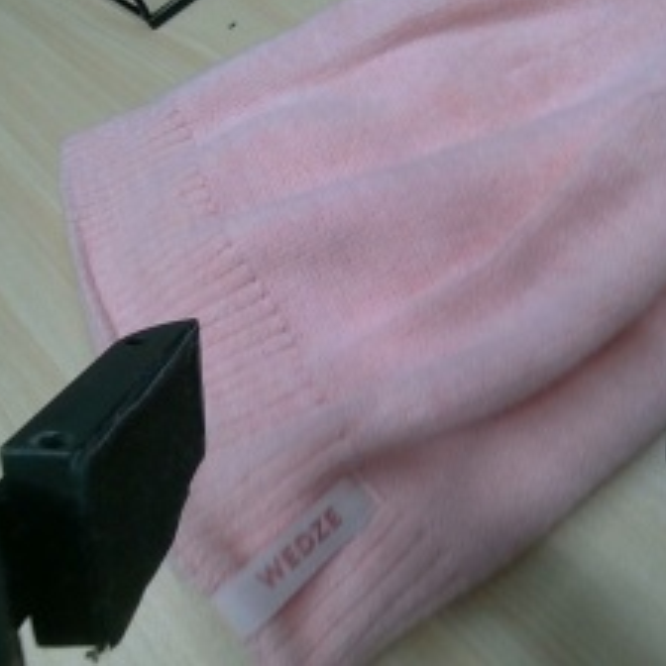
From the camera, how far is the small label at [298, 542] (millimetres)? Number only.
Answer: 129
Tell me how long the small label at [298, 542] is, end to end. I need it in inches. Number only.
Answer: 1.4
